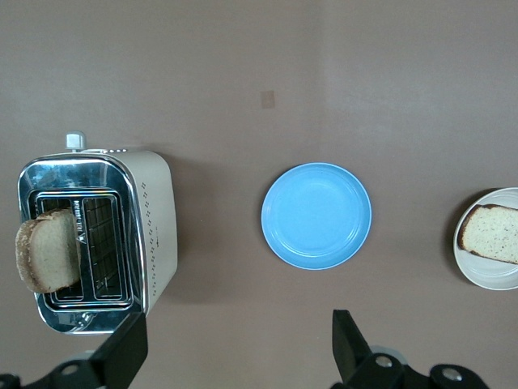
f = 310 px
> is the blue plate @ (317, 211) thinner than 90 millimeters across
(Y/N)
N
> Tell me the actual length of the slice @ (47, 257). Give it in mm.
About 99 millimeters, I think.
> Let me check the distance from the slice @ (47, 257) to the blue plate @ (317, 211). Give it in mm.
My estimate is 420 millimeters.
